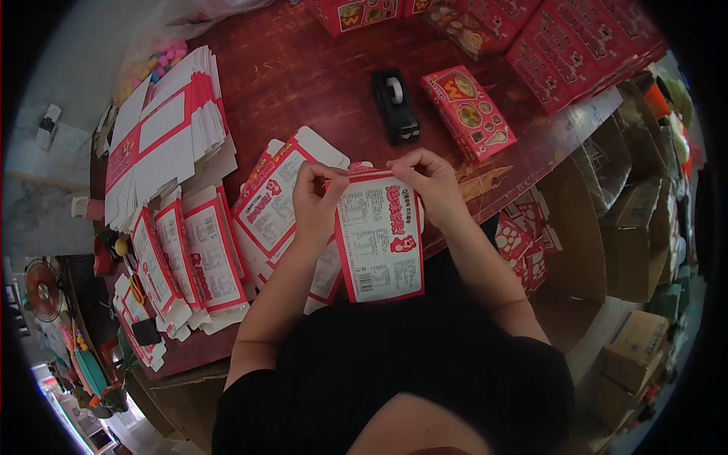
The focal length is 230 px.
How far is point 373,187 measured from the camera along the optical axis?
30.8cm

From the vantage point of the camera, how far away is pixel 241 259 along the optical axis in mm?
417

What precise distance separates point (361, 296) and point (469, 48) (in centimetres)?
63.8

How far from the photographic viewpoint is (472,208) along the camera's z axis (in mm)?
434

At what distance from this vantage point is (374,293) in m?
0.350

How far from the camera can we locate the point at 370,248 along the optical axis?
0.331 metres

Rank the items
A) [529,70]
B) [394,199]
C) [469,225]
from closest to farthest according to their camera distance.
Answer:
[469,225], [394,199], [529,70]

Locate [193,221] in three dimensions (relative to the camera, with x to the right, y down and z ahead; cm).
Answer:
(-33.1, -0.2, 38.2)

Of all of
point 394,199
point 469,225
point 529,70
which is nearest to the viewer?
point 469,225

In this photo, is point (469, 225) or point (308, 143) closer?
point (469, 225)

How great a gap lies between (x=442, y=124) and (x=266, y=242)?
0.435 metres

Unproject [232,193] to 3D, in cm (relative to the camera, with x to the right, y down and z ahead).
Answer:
(-27.3, -6.3, 45.2)

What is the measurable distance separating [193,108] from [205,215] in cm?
23.7

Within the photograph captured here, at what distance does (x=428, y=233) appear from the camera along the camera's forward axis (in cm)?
43.1

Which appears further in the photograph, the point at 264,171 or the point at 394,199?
the point at 264,171

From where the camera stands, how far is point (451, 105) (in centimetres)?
38.3

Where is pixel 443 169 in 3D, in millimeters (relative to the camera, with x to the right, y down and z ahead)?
(110, -68, 283)

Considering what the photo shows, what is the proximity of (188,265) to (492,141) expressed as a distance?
62.4 centimetres

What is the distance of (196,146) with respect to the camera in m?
0.362

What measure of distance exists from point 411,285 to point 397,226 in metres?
0.101

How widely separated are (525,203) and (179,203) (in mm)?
1250

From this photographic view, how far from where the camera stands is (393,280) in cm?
34.5

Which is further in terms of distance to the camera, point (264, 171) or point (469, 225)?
point (264, 171)
